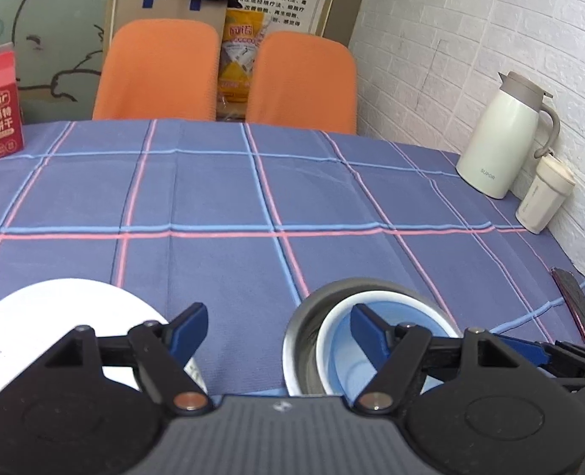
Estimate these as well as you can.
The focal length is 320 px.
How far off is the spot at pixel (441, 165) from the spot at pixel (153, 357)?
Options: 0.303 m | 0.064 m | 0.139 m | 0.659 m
0.659 m
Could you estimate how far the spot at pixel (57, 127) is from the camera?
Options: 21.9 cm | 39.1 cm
39.1 cm
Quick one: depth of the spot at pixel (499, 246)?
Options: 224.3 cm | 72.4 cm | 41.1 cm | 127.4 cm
41.1 cm
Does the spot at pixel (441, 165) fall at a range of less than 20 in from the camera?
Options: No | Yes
No
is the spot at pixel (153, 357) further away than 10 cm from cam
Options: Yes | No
No
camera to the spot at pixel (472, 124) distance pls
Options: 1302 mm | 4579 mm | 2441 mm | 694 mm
694 mm
